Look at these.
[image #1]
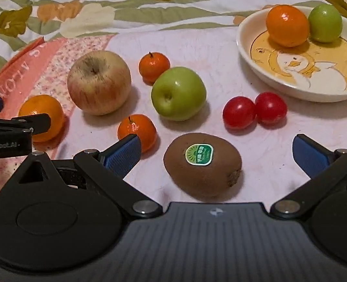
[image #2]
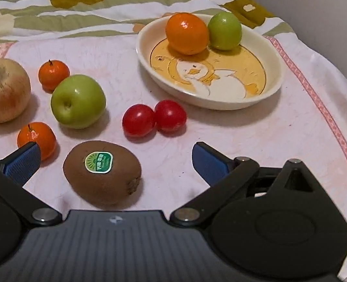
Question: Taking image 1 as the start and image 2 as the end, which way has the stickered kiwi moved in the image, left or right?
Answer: Left

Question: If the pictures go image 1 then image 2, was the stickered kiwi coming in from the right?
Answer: Yes

